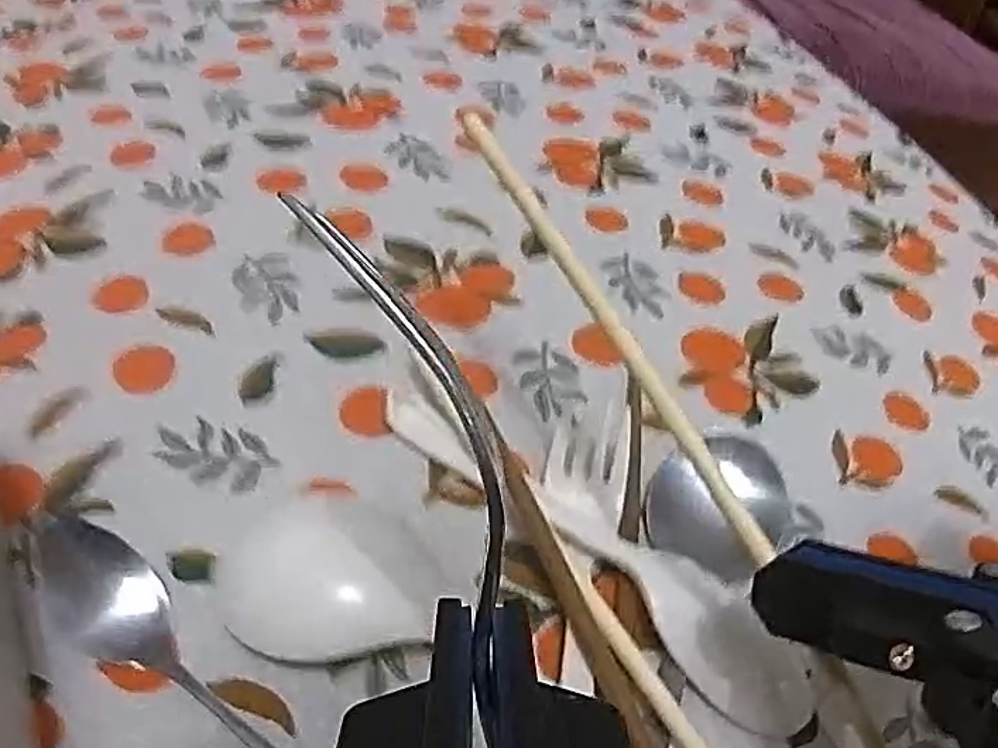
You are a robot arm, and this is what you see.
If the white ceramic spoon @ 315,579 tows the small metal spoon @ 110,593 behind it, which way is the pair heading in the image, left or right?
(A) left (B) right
(B) right
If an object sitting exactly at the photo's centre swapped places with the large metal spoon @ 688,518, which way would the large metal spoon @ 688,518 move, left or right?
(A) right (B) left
(B) left
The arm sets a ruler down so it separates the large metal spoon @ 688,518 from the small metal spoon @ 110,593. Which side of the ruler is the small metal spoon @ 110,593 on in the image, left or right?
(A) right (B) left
(B) left
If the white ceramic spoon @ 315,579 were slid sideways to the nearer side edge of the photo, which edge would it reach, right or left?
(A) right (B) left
(B) left
